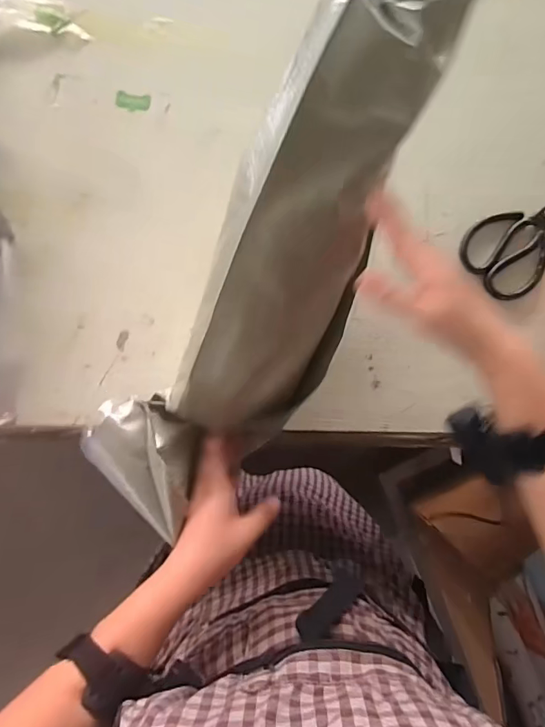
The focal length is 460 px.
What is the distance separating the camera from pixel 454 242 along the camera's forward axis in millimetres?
541

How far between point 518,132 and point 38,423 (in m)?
0.701

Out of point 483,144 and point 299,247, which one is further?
point 483,144

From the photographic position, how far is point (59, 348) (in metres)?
0.532

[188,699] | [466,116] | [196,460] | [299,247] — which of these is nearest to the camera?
[188,699]

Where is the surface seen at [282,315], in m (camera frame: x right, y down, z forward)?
(0.011, -0.046, 0.423)

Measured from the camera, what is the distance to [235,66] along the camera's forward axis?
1.855 feet

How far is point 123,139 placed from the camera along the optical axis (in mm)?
551

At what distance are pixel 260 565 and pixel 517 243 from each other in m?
0.531

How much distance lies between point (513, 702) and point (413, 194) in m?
1.049

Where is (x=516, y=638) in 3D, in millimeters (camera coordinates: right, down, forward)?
(517, 573, 941)

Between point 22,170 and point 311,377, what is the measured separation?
0.413m

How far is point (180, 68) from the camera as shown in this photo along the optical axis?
22.13 inches

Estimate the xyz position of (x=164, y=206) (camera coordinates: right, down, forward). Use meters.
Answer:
(-0.126, -0.189, 0.549)

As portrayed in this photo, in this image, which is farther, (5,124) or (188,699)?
(5,124)

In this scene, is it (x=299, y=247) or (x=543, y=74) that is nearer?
(x=299, y=247)

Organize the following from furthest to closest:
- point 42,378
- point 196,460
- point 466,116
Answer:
point 466,116 → point 42,378 → point 196,460

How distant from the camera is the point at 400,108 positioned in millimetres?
360

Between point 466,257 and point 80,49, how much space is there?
53.3 cm

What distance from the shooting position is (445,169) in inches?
22.67

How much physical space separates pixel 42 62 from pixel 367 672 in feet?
2.320

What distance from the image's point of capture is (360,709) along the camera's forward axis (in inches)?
10.72

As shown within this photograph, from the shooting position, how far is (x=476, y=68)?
593 mm
